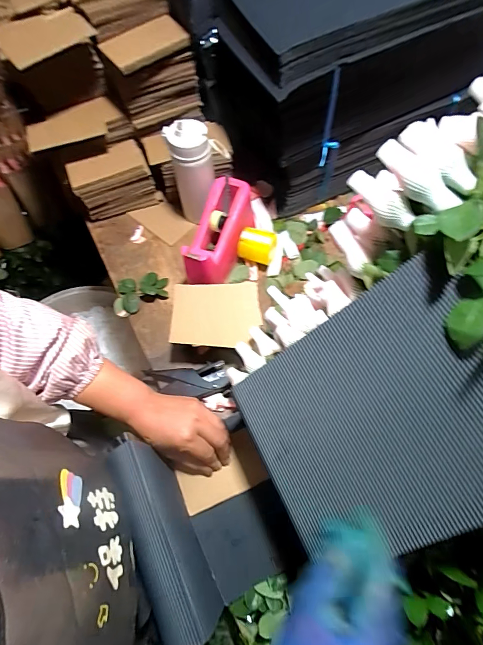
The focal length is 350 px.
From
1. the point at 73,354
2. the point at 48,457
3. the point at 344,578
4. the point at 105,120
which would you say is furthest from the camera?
the point at 105,120

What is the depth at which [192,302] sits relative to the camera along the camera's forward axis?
0.60 meters

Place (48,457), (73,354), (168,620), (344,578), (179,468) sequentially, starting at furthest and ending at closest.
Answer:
(179,468)
(73,354)
(168,620)
(48,457)
(344,578)

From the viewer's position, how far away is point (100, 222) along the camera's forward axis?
0.78m

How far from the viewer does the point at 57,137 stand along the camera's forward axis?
2.238 feet

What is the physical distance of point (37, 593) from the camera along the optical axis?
0.23 metres

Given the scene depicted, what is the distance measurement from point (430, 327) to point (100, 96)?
29.69 inches

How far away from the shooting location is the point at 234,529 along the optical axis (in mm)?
468

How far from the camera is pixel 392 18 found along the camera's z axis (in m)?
0.50

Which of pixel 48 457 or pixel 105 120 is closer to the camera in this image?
pixel 48 457

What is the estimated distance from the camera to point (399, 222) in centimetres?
33.8

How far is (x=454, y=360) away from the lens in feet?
0.95

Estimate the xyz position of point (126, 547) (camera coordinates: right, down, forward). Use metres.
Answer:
(-0.108, 0.212, 0.325)

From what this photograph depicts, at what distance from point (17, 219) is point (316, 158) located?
1204 millimetres

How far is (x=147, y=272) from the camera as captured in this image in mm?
718

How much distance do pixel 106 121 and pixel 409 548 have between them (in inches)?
32.31

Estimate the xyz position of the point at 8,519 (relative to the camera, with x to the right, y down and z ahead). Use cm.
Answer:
(-15.5, 13.1, 23.4)

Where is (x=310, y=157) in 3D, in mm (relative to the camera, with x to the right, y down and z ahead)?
(120, -285, 622)

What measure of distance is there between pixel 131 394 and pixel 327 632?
0.34m

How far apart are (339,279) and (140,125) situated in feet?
1.78

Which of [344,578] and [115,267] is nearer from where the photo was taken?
[344,578]

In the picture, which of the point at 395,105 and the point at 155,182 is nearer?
the point at 395,105

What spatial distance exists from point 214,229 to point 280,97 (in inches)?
9.35
